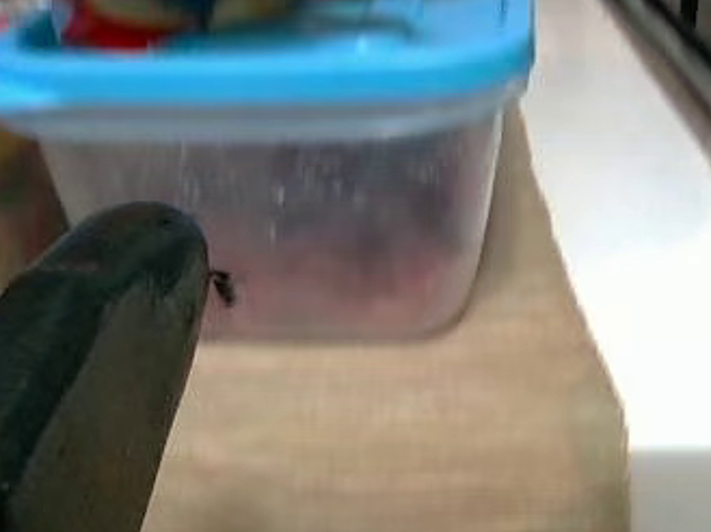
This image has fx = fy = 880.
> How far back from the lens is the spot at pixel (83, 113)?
17.8 centimetres
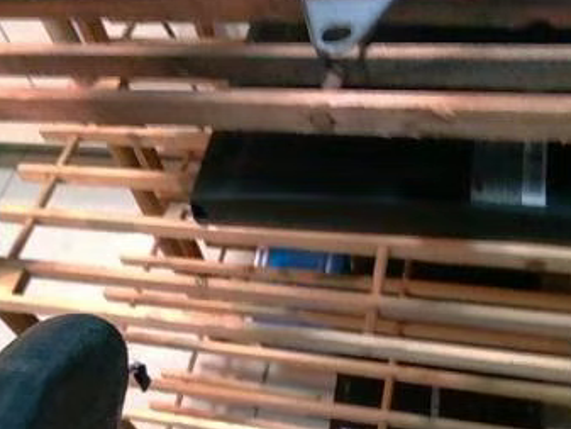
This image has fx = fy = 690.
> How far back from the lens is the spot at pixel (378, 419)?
60.5 centimetres
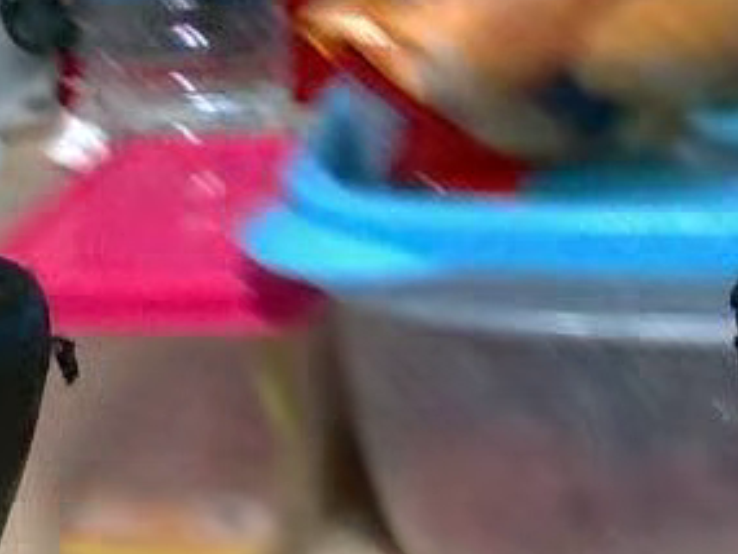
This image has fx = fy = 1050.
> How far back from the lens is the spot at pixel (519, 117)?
15.9 centimetres
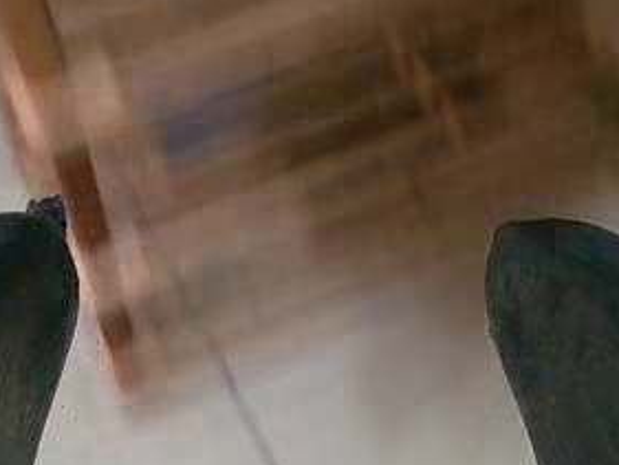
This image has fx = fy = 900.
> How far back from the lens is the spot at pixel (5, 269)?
7.8 centimetres
